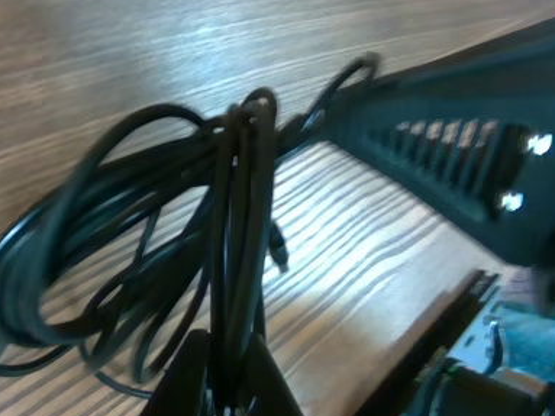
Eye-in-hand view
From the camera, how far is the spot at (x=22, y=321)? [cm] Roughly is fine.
15 centimetres
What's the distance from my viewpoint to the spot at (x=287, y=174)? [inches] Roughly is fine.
11 inches
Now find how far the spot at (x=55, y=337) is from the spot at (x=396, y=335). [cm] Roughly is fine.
29 centimetres
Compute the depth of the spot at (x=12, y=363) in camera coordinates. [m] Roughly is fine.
0.18 metres
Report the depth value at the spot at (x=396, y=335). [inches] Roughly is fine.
15 inches
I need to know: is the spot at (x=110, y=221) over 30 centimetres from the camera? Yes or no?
No
